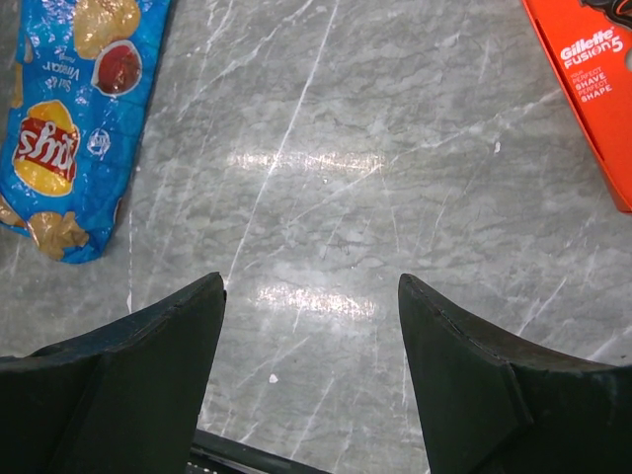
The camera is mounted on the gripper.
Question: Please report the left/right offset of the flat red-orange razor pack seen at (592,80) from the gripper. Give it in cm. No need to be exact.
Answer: From here, 17cm right.

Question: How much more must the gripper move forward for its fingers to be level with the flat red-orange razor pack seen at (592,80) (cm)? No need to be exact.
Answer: Around 14cm forward.

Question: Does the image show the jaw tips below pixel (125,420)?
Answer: No.

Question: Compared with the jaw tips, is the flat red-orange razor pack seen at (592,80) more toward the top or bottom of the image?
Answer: The flat red-orange razor pack seen at (592,80) is nearer the top of the image than the jaw tips.

